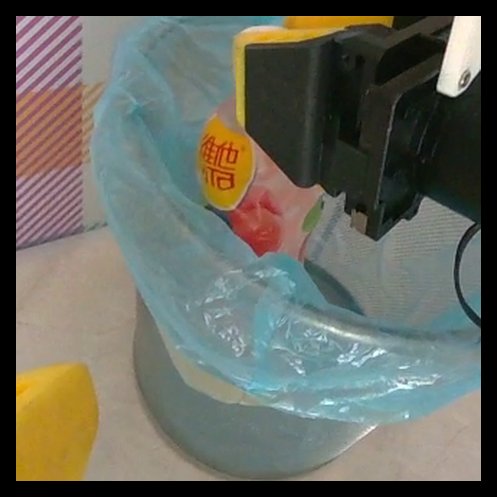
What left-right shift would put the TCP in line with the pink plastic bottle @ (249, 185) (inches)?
left: 1.3 inches
